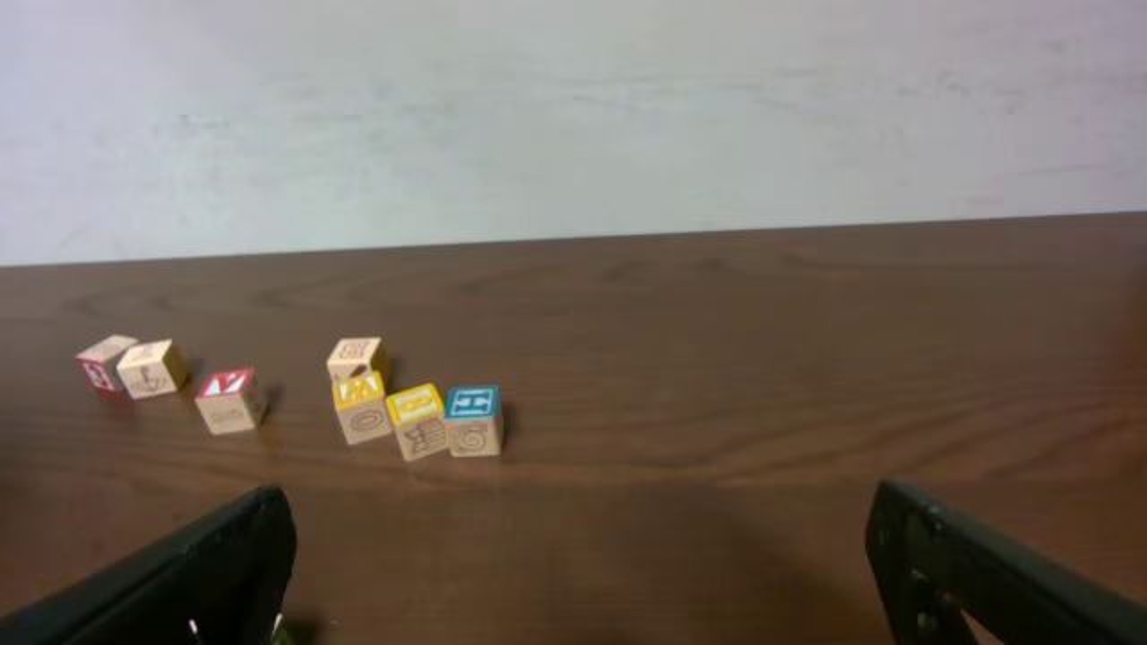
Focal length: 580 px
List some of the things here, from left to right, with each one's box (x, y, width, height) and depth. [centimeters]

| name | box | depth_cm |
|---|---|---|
| wooden alphabet block | [77, 335, 61, 57] | 41.2 |
| wooden alphabet block | [116, 339, 72, 61] | 40.6 |
| wooden alphabet block | [195, 367, 72, 68] | 36.8 |
| wooden alphabet block | [328, 337, 61, 46] | 38.8 |
| wooden alphabet block | [332, 371, 60, 73] | 35.0 |
| wooden alphabet block | [387, 383, 63, 77] | 33.7 |
| wooden alphabet block | [446, 385, 56, 72] | 33.0 |

